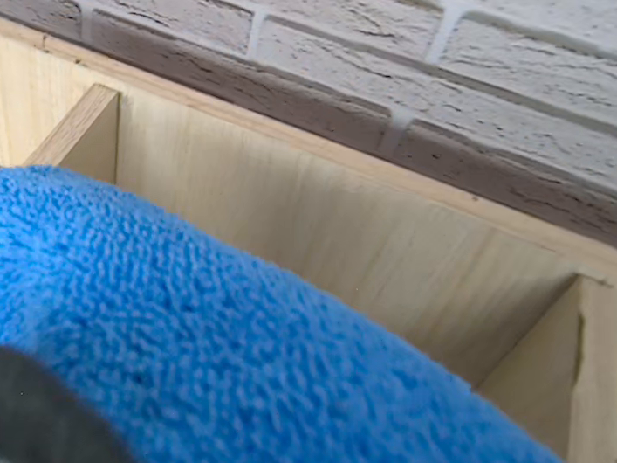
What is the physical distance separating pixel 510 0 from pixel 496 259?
10.32 inches

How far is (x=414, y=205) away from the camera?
0.768ft

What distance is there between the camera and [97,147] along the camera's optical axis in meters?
0.234

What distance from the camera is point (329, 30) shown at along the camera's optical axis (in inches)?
19.20

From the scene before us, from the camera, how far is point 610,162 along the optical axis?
19.58 inches

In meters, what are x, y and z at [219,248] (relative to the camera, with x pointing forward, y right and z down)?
(0.087, -0.014, 0.002)

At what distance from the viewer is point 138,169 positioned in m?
0.266

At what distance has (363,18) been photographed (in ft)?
1.555

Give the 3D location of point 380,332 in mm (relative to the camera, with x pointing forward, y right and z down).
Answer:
(86, 8, 13)

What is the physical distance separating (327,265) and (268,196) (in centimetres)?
3.9

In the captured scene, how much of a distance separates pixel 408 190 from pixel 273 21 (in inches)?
12.21

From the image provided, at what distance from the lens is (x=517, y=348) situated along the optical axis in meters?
0.255

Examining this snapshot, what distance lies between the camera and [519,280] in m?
0.239

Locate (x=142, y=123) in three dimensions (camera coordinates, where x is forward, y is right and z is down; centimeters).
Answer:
(24.7, -7.3, -4.4)

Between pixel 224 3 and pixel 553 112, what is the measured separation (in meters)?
0.260

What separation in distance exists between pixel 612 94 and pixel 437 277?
0.280 meters

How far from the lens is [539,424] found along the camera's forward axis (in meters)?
0.209
